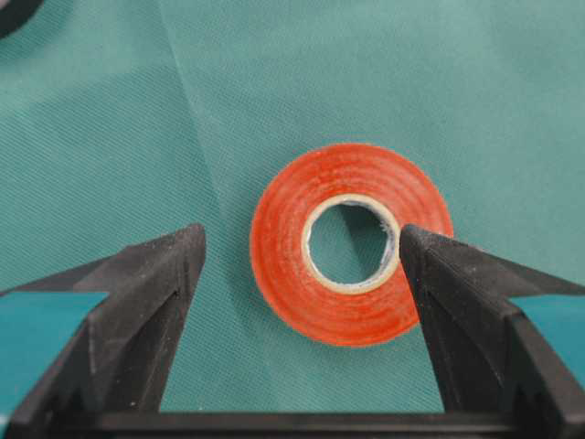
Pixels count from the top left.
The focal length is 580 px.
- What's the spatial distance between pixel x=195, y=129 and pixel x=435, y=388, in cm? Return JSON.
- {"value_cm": 13.8}
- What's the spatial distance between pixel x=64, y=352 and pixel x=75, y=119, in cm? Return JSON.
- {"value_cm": 16.4}
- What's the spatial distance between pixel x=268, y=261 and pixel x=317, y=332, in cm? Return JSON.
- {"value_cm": 3.1}
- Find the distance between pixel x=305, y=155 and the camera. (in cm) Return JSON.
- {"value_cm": 21.2}
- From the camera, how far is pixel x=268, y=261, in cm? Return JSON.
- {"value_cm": 20.9}
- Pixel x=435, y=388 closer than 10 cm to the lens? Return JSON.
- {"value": false}
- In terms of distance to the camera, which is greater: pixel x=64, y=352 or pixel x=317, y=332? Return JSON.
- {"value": "pixel x=317, y=332"}
